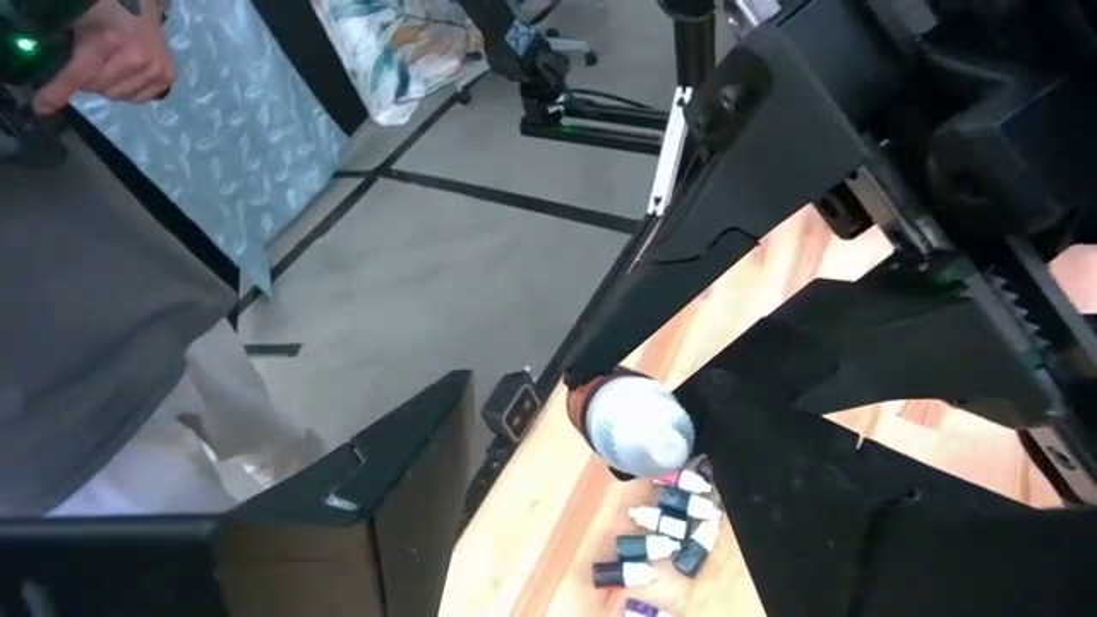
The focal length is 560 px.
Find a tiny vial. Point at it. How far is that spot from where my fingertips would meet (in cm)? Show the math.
Where the fingertips would meet: at (598, 398), depth ≈ 10.9 cm
Tiny vial: at (648, 516), depth ≈ 44.1 cm
Ahead = object depth - fingertip depth = 44.1 - 10.9 = 33.2 cm
Right of the fingertips ≈ 7.2 cm
Down from the fingertips ≈ 15.1 cm
Straight-line distance = sqrt(ahead^2 + right^2 + down^2) = sqrt(33.2^2 + 7.2^2 + 15.1^2) = 37.2 cm
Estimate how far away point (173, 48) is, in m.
1.797
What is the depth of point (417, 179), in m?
2.359
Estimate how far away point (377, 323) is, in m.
1.860
